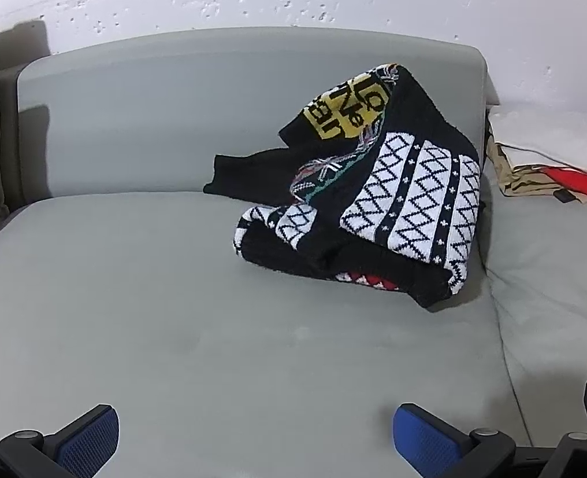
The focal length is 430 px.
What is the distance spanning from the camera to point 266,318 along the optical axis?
0.51 metres

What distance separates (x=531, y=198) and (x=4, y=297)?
82.9 centimetres

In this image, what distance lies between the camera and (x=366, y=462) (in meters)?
0.36

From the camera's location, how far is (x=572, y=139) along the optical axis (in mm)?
583

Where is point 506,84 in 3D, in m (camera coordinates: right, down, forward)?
(0.436, -0.329, 0.767)

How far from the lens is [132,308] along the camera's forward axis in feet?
1.72

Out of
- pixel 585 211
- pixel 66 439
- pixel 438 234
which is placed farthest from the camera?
pixel 585 211

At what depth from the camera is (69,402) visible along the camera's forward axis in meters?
0.41

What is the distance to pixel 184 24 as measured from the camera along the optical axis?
2.529ft

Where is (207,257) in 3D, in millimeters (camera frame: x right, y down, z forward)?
(-120, 25, 597)

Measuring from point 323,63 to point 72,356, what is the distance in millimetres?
583

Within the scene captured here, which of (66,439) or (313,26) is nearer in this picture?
(66,439)

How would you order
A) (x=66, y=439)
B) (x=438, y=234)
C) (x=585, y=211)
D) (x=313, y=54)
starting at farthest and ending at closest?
1. (x=313, y=54)
2. (x=585, y=211)
3. (x=438, y=234)
4. (x=66, y=439)

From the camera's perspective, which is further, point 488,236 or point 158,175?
point 158,175

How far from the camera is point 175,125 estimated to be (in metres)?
0.73

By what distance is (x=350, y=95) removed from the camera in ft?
2.17

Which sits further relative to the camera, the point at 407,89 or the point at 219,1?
the point at 219,1

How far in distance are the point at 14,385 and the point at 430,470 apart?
0.50m

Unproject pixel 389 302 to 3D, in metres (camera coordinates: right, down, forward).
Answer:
(0.121, 0.078, 0.528)

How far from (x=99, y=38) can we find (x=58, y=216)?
404 mm

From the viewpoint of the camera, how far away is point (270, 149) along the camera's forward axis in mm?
728

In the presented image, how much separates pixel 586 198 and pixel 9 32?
1206mm

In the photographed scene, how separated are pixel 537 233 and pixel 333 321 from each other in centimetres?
33.1
